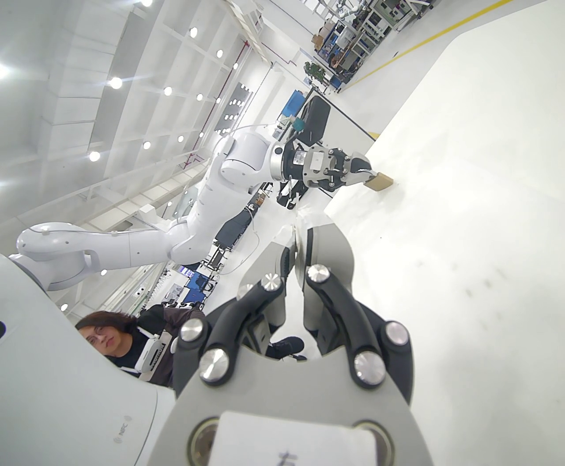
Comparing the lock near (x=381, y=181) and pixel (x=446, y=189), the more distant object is the lock near (x=381, y=181).
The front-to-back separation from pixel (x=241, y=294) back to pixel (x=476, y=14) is 1752mm.
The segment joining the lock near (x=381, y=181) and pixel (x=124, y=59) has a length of 4456mm.
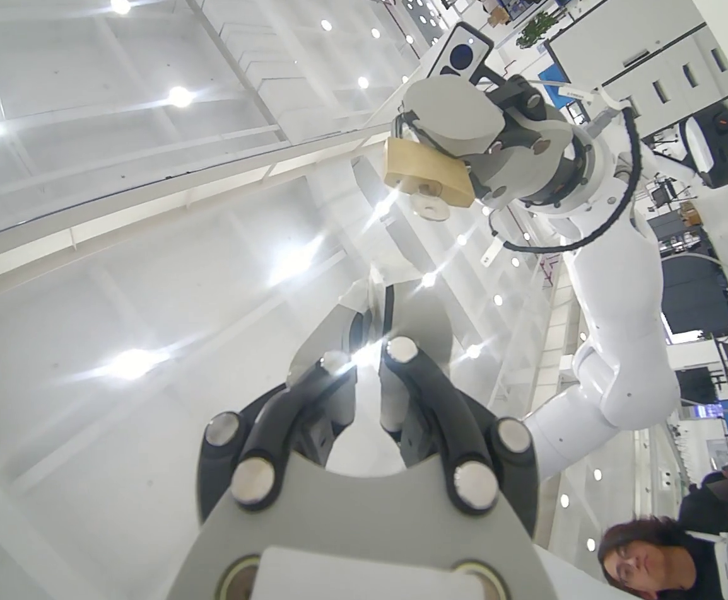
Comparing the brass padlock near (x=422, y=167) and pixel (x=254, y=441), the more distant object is the brass padlock near (x=422, y=167).
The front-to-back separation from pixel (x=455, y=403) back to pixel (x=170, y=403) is 2305mm.
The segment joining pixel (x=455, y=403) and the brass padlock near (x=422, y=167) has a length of 118mm.
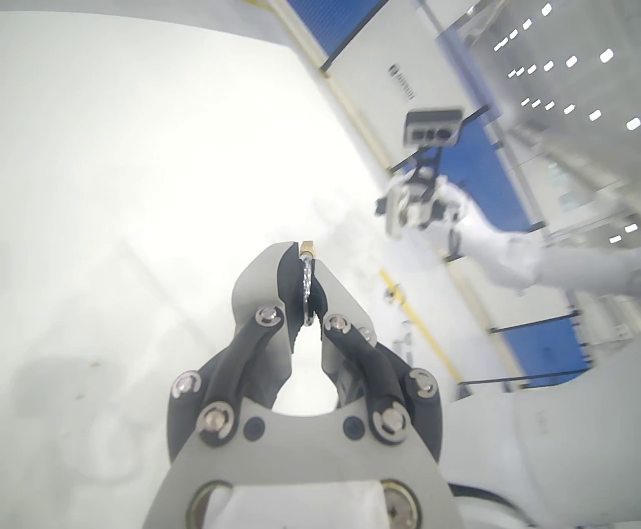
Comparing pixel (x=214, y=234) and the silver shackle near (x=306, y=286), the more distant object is pixel (x=214, y=234).
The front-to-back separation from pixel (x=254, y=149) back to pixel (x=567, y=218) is 2858mm.
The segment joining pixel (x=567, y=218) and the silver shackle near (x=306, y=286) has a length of 4949mm.
